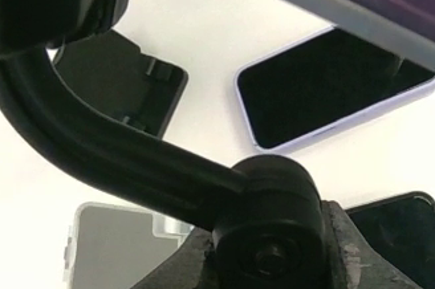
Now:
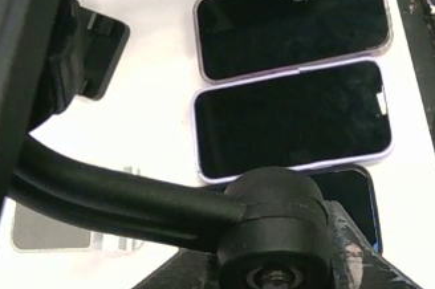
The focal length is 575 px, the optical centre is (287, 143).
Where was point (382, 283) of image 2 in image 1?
on the gripper
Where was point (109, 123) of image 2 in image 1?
hidden
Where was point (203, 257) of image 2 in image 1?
on the gripper
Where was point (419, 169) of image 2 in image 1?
out of view
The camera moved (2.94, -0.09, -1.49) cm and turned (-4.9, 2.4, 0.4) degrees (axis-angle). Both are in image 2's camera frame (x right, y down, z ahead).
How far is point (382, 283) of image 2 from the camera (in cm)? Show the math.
Match in image 1: it moves with the camera, so can't triangulate
Depth by eye ≈ 9.3 cm
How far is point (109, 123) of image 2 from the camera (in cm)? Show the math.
Match in image 1: hidden, so can't triangulate
Depth by eye ≈ 47.3 cm
